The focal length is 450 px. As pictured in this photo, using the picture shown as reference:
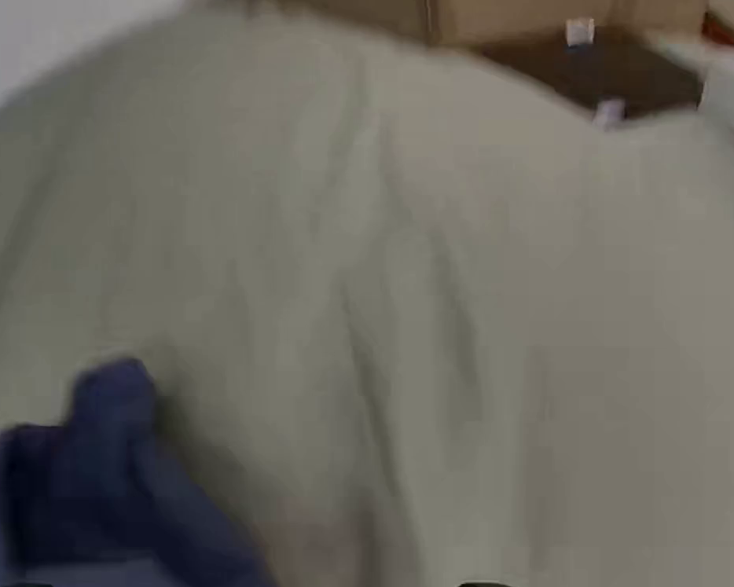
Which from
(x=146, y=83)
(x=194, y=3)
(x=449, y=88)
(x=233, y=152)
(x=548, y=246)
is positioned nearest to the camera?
(x=548, y=246)

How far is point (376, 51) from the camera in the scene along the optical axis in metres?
0.314

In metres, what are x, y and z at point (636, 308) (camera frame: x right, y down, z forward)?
(0.112, 0.000, 0.168)

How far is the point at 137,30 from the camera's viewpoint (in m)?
0.465

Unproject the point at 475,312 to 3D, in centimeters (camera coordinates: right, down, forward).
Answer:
(4.1, 0.6, 16.8)

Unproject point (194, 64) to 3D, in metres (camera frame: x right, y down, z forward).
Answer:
(-0.133, -0.206, 0.343)

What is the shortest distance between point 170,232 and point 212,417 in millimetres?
107

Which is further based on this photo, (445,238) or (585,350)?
(445,238)

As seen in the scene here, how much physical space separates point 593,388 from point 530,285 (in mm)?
47

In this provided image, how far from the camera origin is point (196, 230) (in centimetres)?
20.6

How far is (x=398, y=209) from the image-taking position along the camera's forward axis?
204 millimetres

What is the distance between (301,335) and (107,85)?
36.5 cm

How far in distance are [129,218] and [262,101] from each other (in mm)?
121

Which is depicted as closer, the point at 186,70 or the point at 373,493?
the point at 373,493

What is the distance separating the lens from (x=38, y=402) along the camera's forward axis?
0.504ft

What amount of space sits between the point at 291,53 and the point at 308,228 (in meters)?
0.209

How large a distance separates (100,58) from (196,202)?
375 mm

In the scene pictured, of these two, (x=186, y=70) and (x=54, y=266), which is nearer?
(x=54, y=266)

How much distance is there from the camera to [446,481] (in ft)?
0.430

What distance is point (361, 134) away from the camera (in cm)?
24.3

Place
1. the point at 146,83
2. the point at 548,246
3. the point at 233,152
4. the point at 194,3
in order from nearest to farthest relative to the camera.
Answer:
1. the point at 548,246
2. the point at 233,152
3. the point at 146,83
4. the point at 194,3

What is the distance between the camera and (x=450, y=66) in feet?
0.962

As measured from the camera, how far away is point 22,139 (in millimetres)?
328
